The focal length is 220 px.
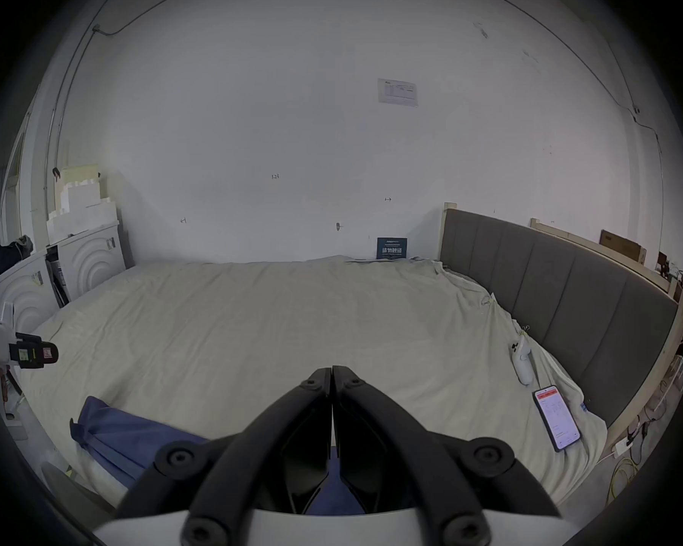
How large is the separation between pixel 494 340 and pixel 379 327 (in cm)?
32.7

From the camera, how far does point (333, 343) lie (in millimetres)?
516

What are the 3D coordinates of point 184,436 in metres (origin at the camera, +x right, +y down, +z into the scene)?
(-0.278, 0.291, 0.238)

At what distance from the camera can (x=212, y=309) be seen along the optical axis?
24.91 inches

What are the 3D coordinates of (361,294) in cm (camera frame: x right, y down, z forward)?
(6.9, 7.5, 74.8)

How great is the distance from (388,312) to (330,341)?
0.214 meters

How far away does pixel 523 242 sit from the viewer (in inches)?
20.00

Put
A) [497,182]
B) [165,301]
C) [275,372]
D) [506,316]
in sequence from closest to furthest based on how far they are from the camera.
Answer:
[275,372] < [506,316] < [165,301] < [497,182]

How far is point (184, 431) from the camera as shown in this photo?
0.818ft

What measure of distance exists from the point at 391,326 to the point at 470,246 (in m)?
0.545

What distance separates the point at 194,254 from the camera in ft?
3.863

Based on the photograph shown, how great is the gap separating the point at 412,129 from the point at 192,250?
1.503m

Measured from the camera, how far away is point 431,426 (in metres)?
0.299

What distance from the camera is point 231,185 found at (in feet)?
3.440

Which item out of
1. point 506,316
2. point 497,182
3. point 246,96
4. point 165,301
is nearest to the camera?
point 506,316

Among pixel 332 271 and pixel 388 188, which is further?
pixel 388 188

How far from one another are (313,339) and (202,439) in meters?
0.351

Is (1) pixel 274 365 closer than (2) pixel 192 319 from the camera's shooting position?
Yes

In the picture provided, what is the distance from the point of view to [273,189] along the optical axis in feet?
3.526

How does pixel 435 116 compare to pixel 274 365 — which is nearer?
pixel 274 365

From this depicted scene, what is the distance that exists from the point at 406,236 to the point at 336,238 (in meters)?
0.401

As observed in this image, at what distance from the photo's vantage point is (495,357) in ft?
1.384

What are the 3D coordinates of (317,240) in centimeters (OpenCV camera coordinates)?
(-13.0, -18.4, 118.6)
